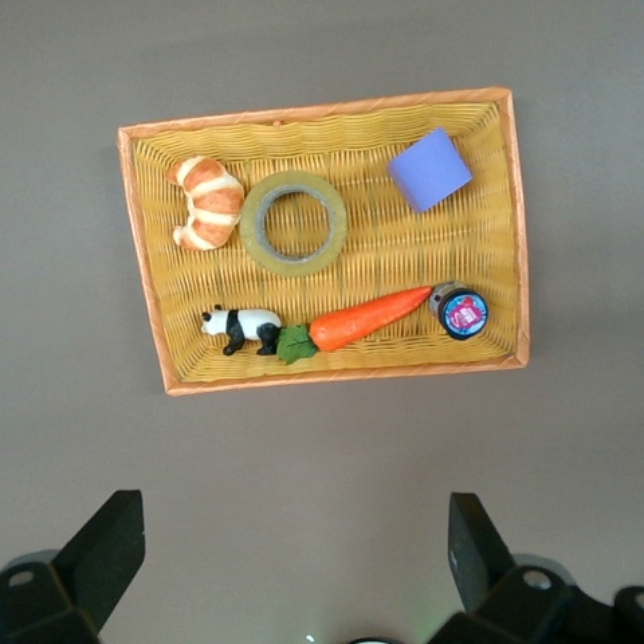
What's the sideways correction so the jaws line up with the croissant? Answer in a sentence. I'd say 4.4 in left.
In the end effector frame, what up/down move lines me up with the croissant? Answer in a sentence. Nudge it 6.7 in up.
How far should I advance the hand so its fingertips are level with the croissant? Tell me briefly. 15.5 in in the pointing direction.
